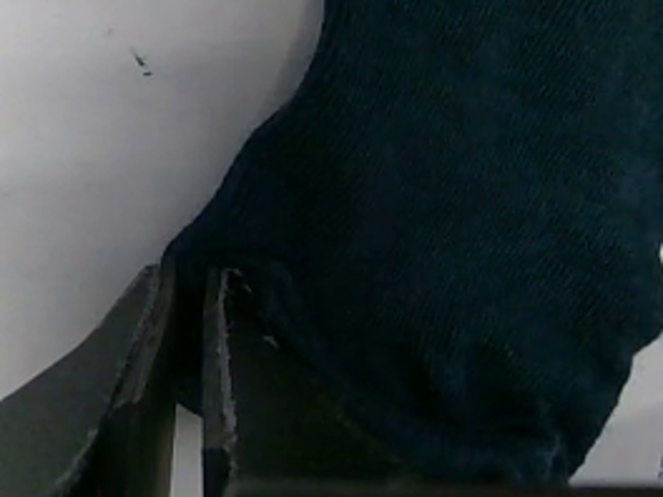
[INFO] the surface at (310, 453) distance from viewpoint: 0.081 meters
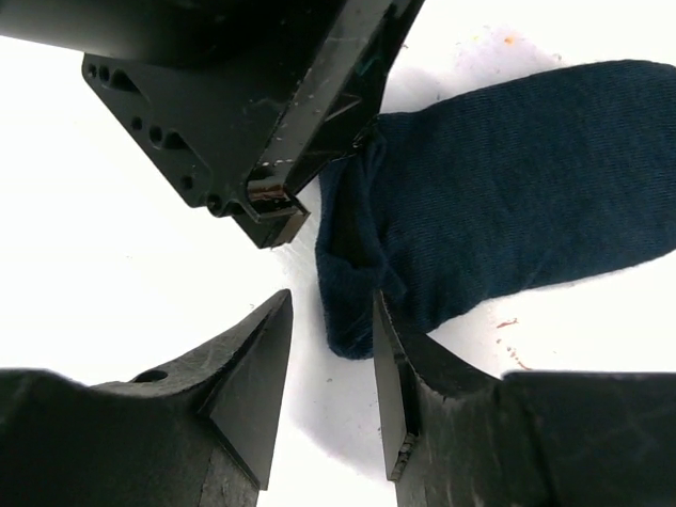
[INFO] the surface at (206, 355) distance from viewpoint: 0.089 meters
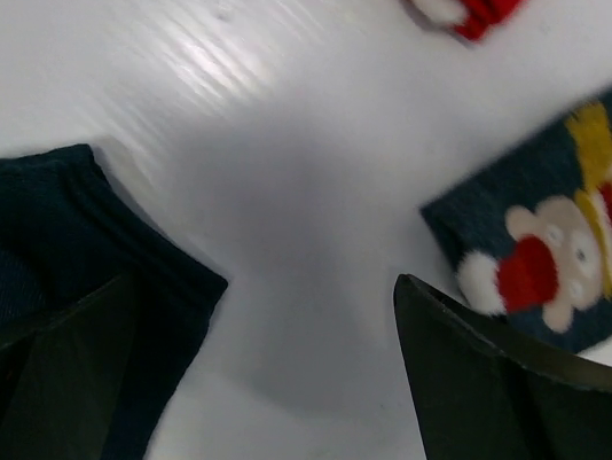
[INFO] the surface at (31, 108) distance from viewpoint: 0.135 meters
